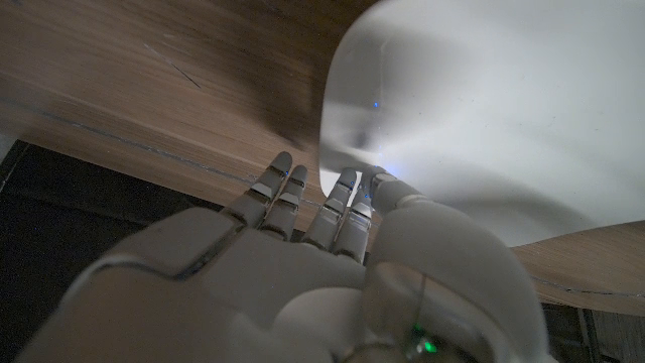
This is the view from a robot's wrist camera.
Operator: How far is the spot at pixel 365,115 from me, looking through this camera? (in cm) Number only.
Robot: 12
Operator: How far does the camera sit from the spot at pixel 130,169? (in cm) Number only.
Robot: 49
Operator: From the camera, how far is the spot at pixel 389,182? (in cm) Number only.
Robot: 11
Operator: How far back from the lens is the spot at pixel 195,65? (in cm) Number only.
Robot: 14
